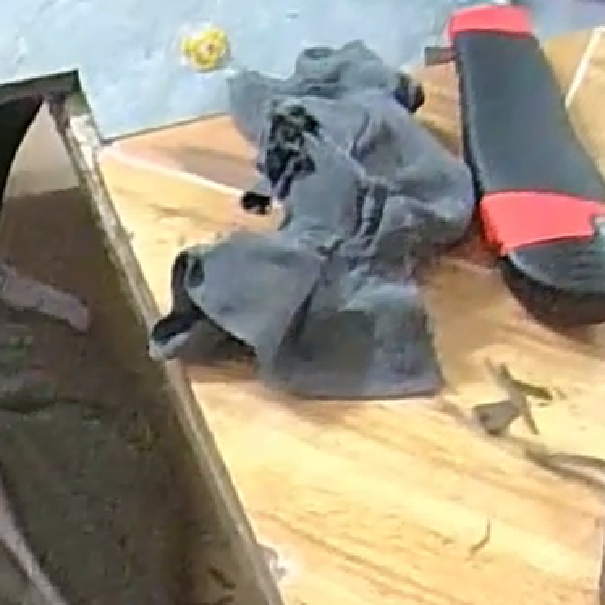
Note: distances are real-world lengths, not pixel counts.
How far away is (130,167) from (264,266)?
8.5cm

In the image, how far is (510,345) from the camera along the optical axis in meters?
0.32

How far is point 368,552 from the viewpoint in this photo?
279 millimetres

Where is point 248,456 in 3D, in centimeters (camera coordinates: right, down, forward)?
(-1.4, 4.1, 29.7)

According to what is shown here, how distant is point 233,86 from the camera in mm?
393

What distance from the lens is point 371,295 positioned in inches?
12.27

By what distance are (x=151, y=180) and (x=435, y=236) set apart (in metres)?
0.10

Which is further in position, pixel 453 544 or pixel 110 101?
pixel 110 101

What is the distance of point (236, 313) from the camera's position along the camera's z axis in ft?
0.98

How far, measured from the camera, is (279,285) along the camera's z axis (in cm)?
30.1

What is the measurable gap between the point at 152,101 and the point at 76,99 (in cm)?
3.3

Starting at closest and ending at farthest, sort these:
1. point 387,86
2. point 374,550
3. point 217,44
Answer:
point 374,550, point 387,86, point 217,44

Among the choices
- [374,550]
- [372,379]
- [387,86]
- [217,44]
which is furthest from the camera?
[217,44]

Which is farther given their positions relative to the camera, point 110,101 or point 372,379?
point 110,101

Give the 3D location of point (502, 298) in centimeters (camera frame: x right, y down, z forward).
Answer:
(5.9, -0.1, 33.2)

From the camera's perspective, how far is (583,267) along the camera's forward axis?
1.044 ft

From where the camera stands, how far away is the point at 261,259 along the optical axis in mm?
303

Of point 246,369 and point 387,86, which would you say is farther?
point 387,86

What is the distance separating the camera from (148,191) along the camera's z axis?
0.36 metres

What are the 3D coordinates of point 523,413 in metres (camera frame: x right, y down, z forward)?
(0.061, 0.030, 0.307)

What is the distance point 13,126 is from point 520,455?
772mm

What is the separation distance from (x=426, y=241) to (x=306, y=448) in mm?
72

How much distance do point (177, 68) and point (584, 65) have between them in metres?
0.15
